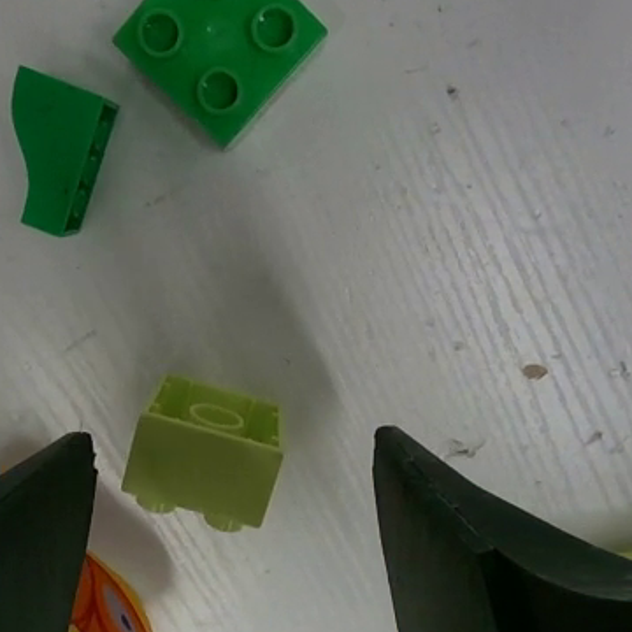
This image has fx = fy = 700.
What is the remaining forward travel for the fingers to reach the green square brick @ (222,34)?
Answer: 0.055m.
